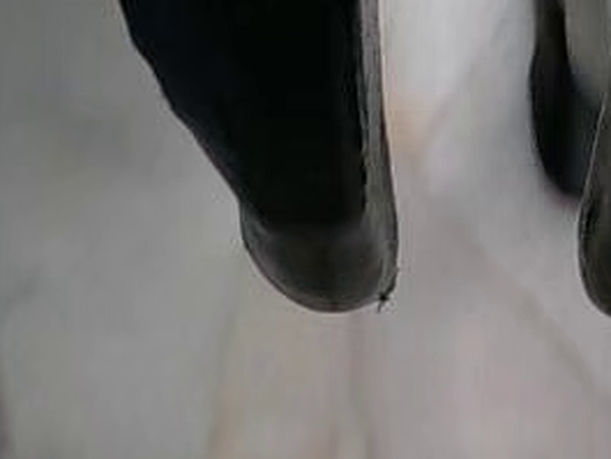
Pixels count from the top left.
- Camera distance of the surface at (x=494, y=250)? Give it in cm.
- It's roughly 61.8 centimetres from the lens.
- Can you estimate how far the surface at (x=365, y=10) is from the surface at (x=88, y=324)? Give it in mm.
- Estimated: 606 millimetres.
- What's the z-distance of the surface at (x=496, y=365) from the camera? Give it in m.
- Approximately 0.613 metres.
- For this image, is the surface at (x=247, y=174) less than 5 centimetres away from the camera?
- No.
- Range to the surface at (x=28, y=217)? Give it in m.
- 0.661 metres from the camera.
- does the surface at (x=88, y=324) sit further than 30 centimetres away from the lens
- Yes.
